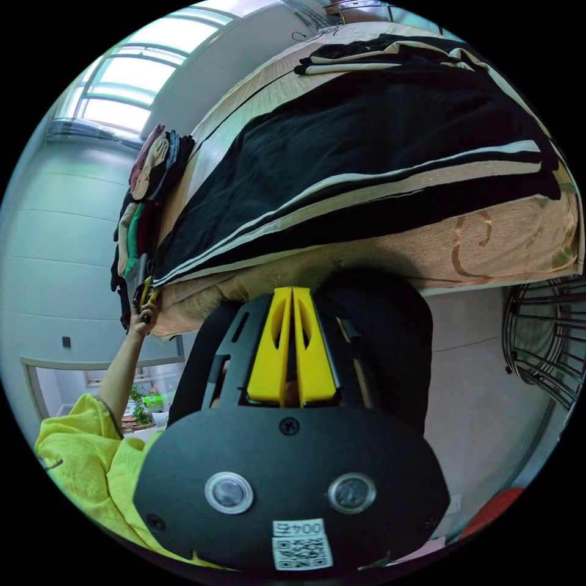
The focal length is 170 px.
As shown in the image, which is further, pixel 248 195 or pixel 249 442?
pixel 248 195

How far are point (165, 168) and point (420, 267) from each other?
128.8 cm

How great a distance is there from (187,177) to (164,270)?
0.519 meters

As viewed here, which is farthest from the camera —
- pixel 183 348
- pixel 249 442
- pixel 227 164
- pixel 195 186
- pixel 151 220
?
pixel 183 348

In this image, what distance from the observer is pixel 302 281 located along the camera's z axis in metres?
0.251

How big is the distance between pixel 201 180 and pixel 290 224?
0.619m

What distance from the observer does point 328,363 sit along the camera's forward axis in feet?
0.233

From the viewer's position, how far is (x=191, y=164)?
2.223 feet

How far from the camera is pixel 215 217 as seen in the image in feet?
1.140

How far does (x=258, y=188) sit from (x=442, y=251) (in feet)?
0.967

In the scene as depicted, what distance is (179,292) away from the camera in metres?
0.475

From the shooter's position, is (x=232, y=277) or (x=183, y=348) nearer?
(x=232, y=277)

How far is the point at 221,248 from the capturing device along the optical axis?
0.873 ft

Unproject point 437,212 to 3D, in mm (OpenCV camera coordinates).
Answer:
(122, -73, 104)

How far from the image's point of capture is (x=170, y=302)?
0.546 metres

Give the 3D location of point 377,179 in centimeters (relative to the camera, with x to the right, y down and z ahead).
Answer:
(6.7, -9.5, 10.8)

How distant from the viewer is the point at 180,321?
61.9 cm

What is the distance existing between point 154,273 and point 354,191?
3.293ft

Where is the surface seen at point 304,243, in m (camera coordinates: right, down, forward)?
(0.011, -0.060, 0.181)

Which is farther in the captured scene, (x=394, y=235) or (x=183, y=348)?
(x=183, y=348)

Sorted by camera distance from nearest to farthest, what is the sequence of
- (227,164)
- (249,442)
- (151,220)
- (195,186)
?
(249,442) → (227,164) → (195,186) → (151,220)

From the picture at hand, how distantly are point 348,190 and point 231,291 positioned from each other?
0.954ft

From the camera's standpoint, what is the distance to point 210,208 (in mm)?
374
